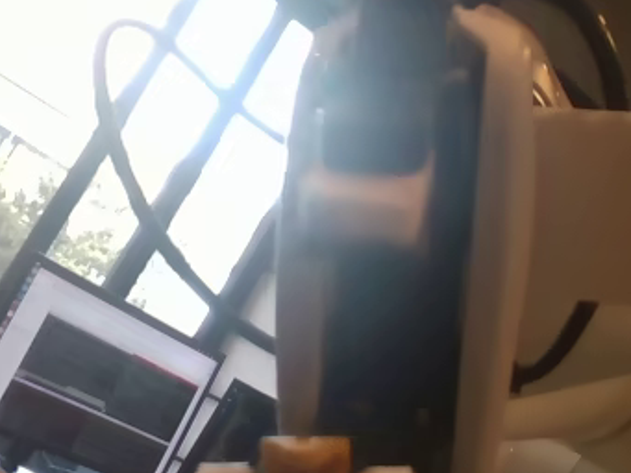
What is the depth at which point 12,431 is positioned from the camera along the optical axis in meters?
2.14

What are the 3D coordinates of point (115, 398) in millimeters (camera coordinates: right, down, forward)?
(-395, 320, 2238)

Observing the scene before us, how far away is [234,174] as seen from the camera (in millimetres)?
3533

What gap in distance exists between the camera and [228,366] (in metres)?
2.42

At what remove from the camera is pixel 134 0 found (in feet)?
10.64

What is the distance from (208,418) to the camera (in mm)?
2396

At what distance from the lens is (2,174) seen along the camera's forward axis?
3.13m

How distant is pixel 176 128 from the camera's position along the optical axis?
11.156ft

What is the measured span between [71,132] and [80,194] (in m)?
0.18

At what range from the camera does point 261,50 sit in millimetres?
3446

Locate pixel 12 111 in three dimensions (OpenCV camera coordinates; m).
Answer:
(-0.835, -0.344, 3.126)

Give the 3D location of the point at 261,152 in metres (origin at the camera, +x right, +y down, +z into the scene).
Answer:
(-0.169, -0.266, 3.560)

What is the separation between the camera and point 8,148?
3131mm

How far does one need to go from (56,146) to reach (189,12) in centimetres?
56.0
